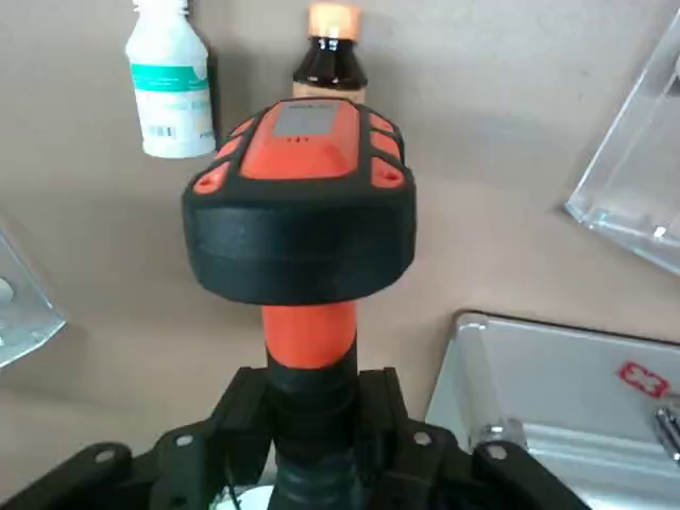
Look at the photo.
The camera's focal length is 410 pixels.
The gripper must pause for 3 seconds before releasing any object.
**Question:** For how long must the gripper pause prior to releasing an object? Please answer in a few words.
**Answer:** 3 seconds

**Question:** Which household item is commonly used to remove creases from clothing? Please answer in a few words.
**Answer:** A clothes iron

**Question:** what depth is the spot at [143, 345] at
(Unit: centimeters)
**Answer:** 40.4 centimetres.

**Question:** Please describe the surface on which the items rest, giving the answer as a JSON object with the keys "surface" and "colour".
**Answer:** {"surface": "plain flat surface", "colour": "beige"}

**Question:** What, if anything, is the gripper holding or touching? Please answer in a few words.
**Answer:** A black and orange-red device

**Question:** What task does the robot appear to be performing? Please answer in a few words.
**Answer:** Gripping or handling a handheld device

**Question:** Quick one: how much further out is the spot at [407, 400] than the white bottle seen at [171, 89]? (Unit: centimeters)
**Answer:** 15.9 centimetres.

